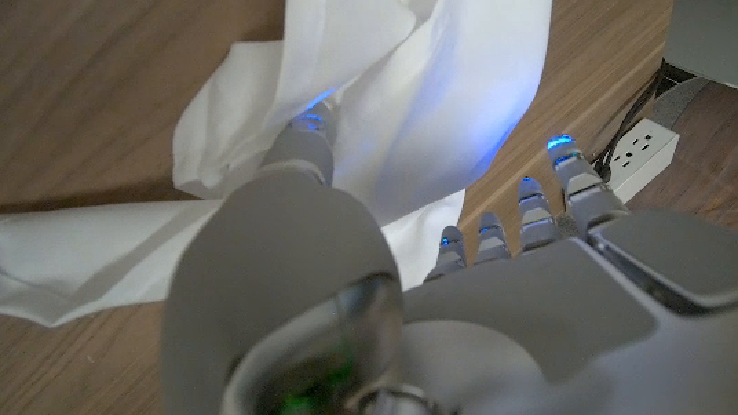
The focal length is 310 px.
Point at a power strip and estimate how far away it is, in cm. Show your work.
Pixel: (638, 148)
Opposite edges: (621, 138), (657, 174)
Size in pixels = √((657 − 621)² + (174 − 138)²) = 51 px
Physical size ≈ 6.9 cm
Distance = focal length × physical size / size in pixels = 310 × 6.9 / 51 = 41.9 cm
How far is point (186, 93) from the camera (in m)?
0.15
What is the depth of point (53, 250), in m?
0.14
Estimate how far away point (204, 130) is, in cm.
14.1
